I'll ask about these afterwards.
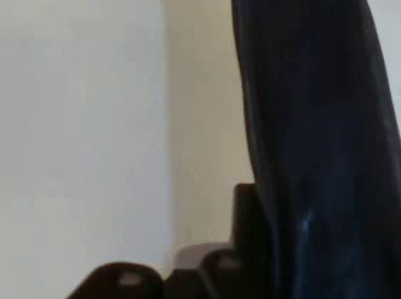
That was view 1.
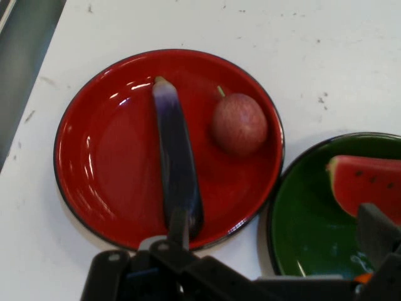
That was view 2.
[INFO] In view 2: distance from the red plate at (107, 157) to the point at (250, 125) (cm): 16.7
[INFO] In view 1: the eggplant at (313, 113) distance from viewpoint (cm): 16.0
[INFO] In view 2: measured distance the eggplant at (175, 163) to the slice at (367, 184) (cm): 17.9
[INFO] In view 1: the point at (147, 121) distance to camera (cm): 30.3
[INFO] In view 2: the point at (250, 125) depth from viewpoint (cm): 38.2
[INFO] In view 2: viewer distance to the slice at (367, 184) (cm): 33.8
